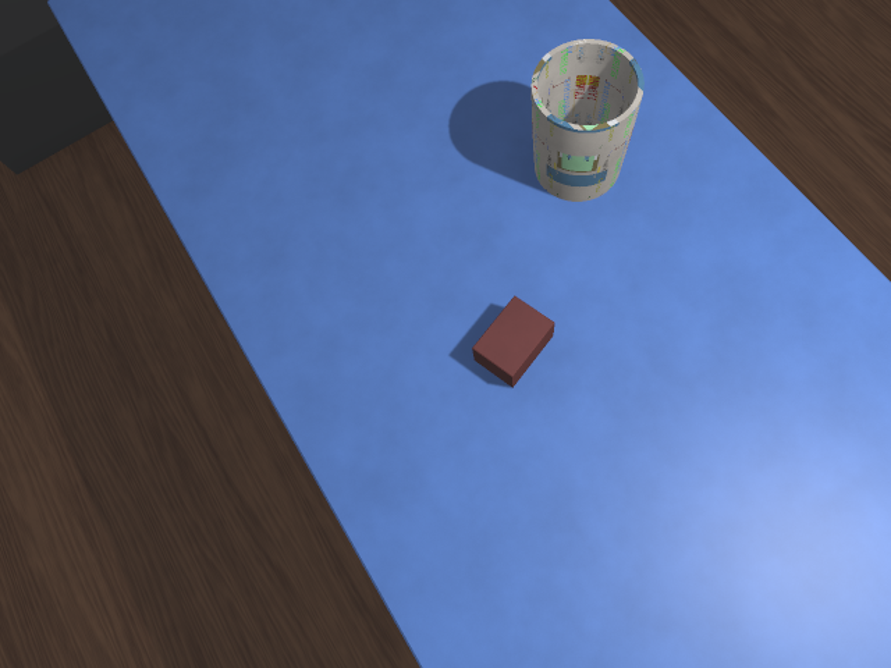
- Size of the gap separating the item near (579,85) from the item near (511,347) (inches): 5.1 in
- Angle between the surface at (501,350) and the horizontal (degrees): 0 deg
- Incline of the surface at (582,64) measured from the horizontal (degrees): 89 deg
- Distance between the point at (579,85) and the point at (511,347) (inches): 10.5 in
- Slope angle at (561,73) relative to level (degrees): 88 deg
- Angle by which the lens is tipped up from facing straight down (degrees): 21 deg
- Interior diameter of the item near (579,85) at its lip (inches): 3.5 in
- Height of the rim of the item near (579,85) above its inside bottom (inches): 4.9 in
